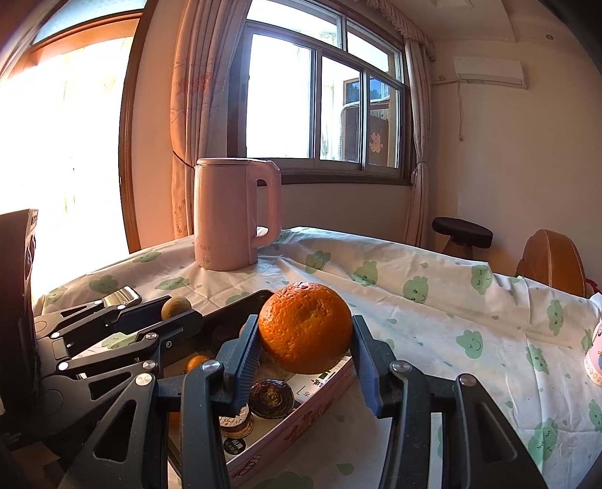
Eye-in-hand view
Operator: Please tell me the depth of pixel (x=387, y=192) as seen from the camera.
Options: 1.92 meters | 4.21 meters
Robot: 1.92 meters
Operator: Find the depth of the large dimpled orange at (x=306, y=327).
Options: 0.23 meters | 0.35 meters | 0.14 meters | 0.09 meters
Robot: 0.09 meters
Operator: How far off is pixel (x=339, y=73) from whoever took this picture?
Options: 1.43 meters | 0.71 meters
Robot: 1.43 meters
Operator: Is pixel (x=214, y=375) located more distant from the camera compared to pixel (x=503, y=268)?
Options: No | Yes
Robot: No
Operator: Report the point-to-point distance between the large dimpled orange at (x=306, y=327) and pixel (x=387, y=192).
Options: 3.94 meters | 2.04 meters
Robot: 2.04 meters
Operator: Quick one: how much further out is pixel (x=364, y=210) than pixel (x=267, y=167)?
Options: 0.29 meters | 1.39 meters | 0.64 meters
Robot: 1.39 meters
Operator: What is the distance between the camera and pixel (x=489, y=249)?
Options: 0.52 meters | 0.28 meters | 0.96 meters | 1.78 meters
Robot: 1.78 meters
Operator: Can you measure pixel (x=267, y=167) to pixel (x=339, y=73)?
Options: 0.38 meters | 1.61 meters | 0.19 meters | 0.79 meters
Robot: 1.61 meters
